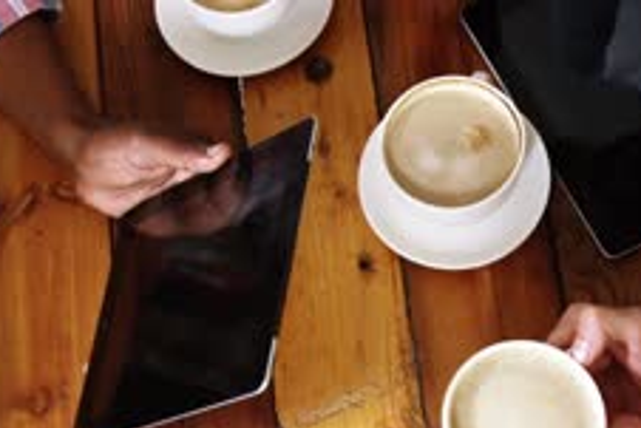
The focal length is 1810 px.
Question: Quick one: is the white saucer at x=455, y=236 under 0.05 m wide? (yes/no)
Answer: No.

Question: How far back from the lens is the black digital tablet at x=197, y=293? Use m.
Answer: 1.31 m.

Question: please estimate depth for the white saucer at x=455, y=236
Use m.
Answer: 1.33 m.

Question: In the actual world, the black digital tablet at x=197, y=293 is how far from the white saucer at x=455, y=236? Use m.
Answer: 0.19 m.

